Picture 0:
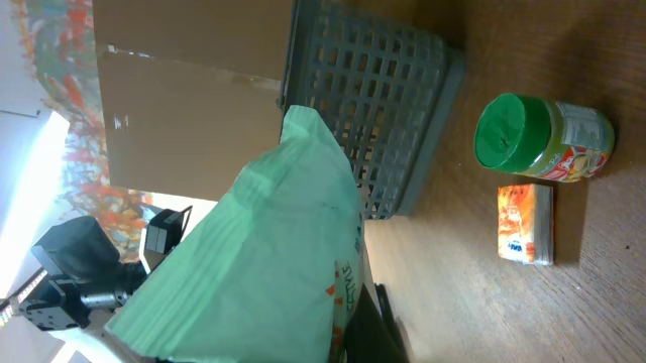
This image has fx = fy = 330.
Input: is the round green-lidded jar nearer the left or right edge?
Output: right
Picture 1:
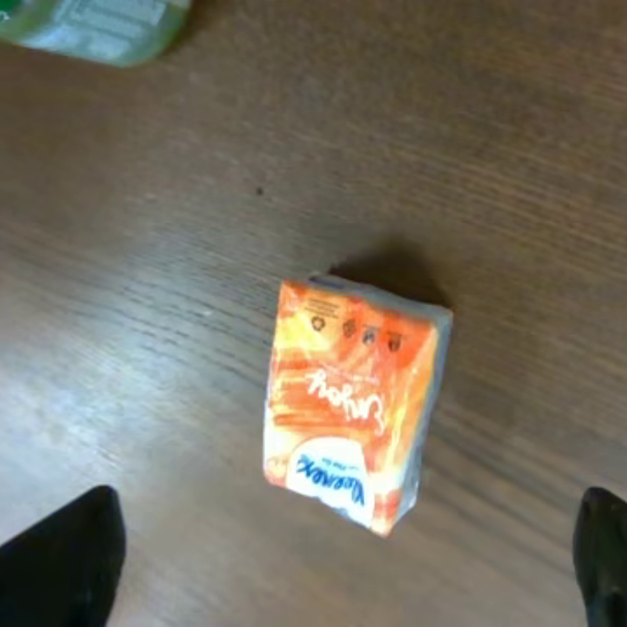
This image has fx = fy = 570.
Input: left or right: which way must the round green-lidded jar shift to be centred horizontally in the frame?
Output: right
